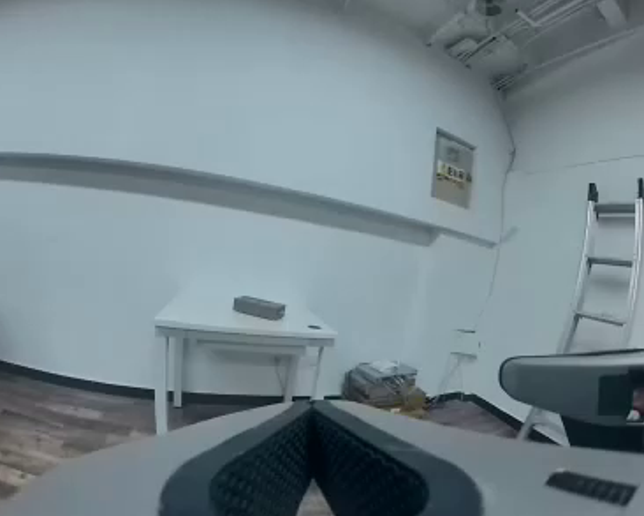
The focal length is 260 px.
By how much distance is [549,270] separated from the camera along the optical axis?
70.70 inches

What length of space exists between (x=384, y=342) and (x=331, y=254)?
2.841 ft

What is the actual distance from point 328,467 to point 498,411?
271.8cm

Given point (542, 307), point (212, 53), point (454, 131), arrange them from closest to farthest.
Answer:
1. point (212, 53)
2. point (542, 307)
3. point (454, 131)

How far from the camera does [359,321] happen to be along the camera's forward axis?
2.015m

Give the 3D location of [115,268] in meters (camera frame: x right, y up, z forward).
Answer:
(-1.360, -0.054, 1.474)

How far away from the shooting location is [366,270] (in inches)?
79.35

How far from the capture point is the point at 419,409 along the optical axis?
5.988 ft

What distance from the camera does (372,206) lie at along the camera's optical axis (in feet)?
6.034

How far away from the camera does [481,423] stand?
6.084 feet

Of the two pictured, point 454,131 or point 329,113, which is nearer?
point 329,113

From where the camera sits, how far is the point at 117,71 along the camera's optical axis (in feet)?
4.221

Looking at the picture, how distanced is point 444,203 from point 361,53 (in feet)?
4.418

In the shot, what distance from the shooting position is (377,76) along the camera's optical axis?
1835 millimetres

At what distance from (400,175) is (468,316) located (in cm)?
139.3

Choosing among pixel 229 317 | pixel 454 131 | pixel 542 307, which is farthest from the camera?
pixel 454 131

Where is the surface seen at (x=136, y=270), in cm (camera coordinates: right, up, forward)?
(-121.7, -6.9, 152.0)

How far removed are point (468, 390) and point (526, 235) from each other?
5.007 ft

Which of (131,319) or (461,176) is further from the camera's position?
(461,176)

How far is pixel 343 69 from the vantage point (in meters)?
1.753

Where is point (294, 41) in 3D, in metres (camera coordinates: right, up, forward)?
(-0.181, 1.576, 1.637)

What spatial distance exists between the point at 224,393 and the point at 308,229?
132.8cm
